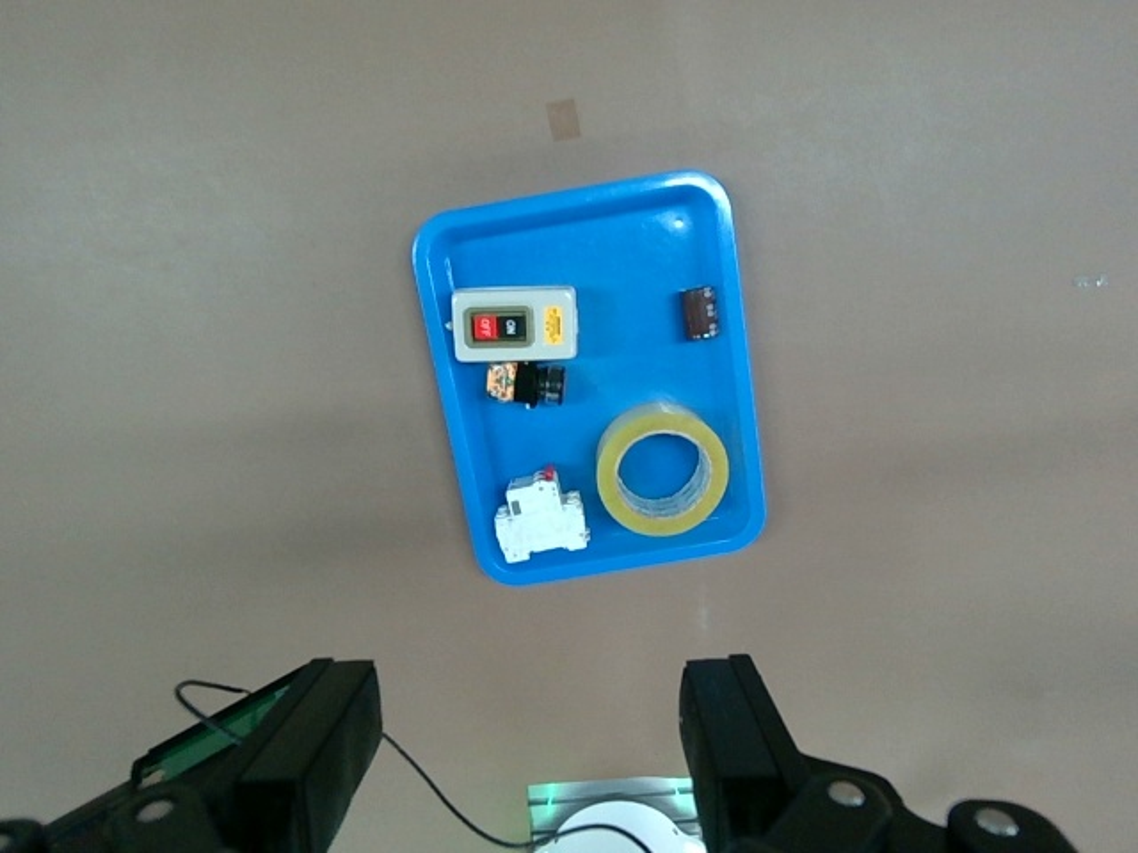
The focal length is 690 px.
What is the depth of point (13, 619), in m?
0.67
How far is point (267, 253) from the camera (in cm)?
58.9
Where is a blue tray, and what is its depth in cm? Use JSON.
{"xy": [589, 230], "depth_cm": 58.6}
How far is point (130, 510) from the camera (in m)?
0.64
